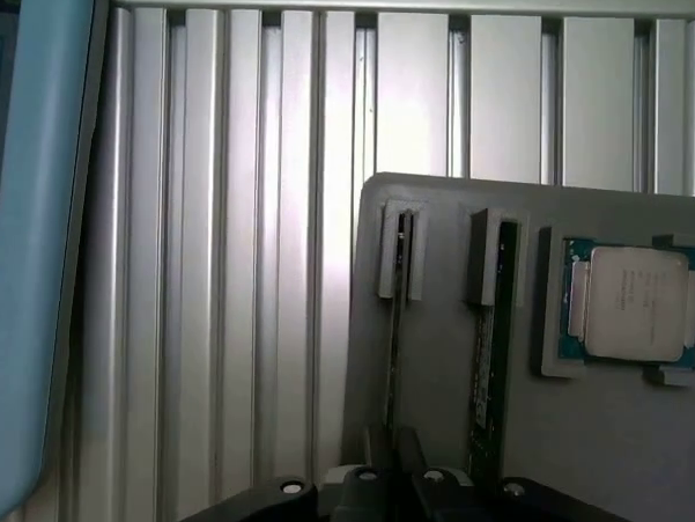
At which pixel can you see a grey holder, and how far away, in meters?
(440, 369), 0.179 meters

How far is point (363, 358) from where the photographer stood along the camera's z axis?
0.18 metres

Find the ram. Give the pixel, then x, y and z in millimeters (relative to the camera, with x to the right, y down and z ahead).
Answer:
[393, 335], at (18, 29, 176)

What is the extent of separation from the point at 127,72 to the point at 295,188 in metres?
0.09

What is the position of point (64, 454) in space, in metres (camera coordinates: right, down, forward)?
(-0.118, 0.080, 0.187)

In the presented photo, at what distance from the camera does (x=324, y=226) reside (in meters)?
0.19

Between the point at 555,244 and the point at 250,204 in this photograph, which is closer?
the point at 555,244

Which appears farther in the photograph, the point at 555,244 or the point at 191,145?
the point at 191,145

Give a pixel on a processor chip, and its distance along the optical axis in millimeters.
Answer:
[634,302], 166 millimeters

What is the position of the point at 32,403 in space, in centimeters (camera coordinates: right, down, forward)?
(-10.7, 4.8, 15.4)

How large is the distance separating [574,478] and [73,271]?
0.686 ft

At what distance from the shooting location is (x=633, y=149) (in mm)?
189

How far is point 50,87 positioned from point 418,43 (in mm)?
140

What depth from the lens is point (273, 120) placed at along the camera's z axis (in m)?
0.19

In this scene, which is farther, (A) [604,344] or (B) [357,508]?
(A) [604,344]

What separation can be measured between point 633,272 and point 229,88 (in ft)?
0.58

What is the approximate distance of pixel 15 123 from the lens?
158 millimetres

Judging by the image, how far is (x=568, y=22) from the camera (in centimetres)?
19.2

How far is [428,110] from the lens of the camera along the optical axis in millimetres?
191

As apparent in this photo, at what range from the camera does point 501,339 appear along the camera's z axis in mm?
159
